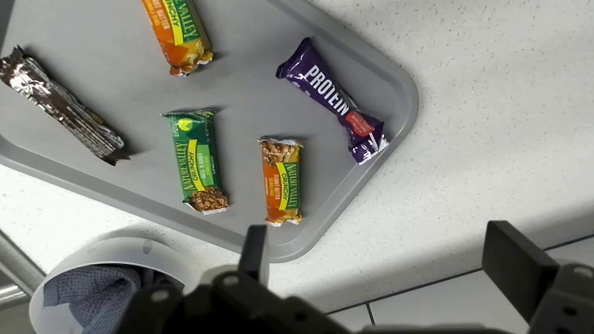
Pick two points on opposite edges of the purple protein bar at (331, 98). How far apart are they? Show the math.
Actual size ≈ 14.0 cm
Edges: (291, 55), (380, 150)
Apparent size = √((380 − 291)² + (150 − 55)²) = 130 px
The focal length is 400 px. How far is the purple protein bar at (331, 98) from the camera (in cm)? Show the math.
Depth = focal length × actual size ÷ apparent size = 400 × 14.0 ÷ 130 = 43.1 cm
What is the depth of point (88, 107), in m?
0.415
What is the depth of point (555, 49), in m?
0.443
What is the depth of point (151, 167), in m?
0.464
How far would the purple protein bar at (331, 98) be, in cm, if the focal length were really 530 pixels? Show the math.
Depth = focal length × actual size ÷ apparent size = 530 × 14.0 ÷ 130 = 57.1 cm
